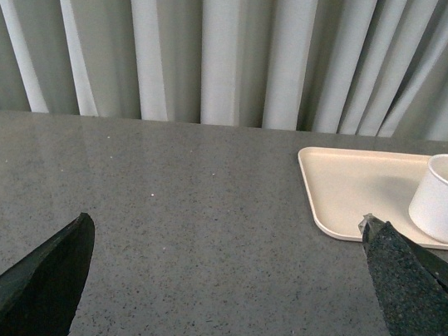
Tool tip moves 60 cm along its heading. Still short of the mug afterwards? no
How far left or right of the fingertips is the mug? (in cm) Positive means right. 28.2
